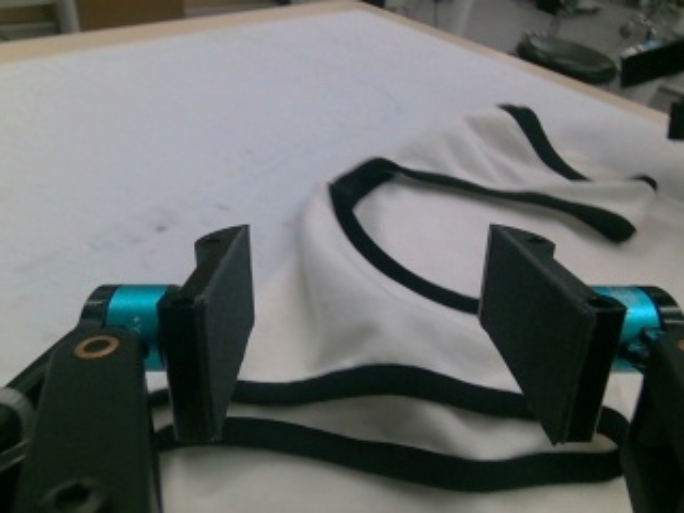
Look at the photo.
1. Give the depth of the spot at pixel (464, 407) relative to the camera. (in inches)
Approximately 6.4 in.
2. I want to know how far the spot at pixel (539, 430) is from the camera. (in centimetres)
Approximately 16.3 cm.
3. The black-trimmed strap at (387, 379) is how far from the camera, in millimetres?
Approximately 160 mm.
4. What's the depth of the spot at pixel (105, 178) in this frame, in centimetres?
Approximately 22.8 cm.
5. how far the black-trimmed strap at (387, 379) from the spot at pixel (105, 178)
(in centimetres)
Approximately 17.1 cm.
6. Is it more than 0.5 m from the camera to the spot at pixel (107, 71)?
No.
